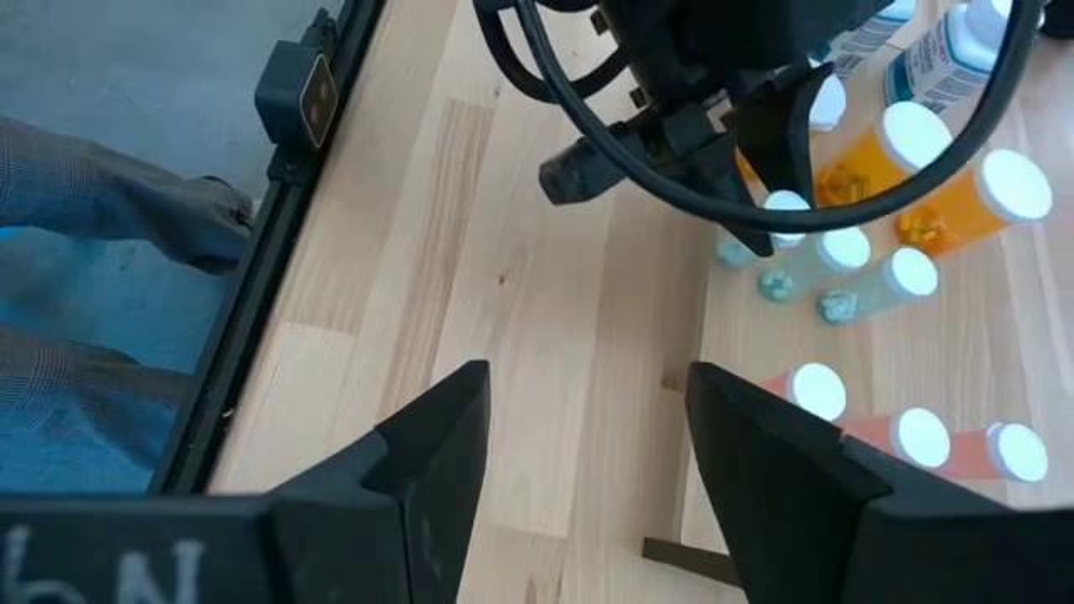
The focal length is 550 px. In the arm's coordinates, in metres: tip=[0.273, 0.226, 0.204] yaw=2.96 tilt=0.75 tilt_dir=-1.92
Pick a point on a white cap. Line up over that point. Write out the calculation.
White cap: at (1012, 182)
Spot straight below the gripper: (489, 478)
Gap right in the image: about 0.284 m
Gap up in the image: about 0.158 m
Image right, in the arm's axes = (cos(yaw), sin(yaw)) = (cos(2.96), sin(2.96)) = (-0.984, 0.181)
Image up, in the arm's axes = (-sin(yaw), cos(yaw)) = (-0.181, -0.984)
Move = gap right * image right + gap up * image up = 0.284 * (-0.984, 0.181) + 0.158 * (-0.181, -0.984) = (-0.308, -0.104) m
New position = tip + move = (0.273, 0.226) + (-0.308, -0.104) = (-0.035, 0.122) m
Distance to move = sqrt((-0.308)^2 + (-0.104)^2) = 0.325 m
Lined up to begin with (within 0.02 m)? 0.325 >= 0.02, so no
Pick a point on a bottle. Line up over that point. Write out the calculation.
Bottle: at (851, 47)
Spot straight below the gripper: (489, 478)
Gap right in the image: about 0.234 m
Gap up in the image: about 0.281 m
Image right, in the arm's axes = (cos(yaw), sin(yaw)) = (cos(2.96), sin(2.96)) = (-0.984, 0.181)
Image up, in the arm's axes = (-sin(yaw), cos(yaw)) = (-0.181, -0.984)
Move = gap right * image right + gap up * image up = 0.234 * (-0.984, 0.181) + 0.281 * (-0.181, -0.984) = (-0.281, -0.234) m
New position = tip + move = (0.273, 0.226) + (-0.281, -0.234) = (-0.008, -0.008) m
Distance to move = sqrt((-0.281)^2 + (-0.234)^2) = 0.366 m
Lined up to begin with (within 0.02 m)? 0.366 >= 0.02, so no
